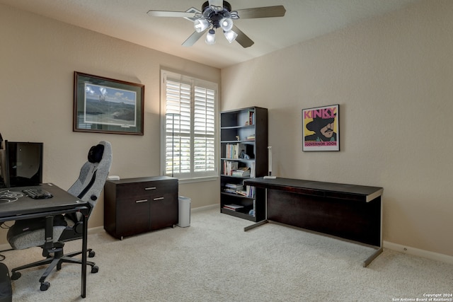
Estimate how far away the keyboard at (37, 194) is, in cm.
209.6
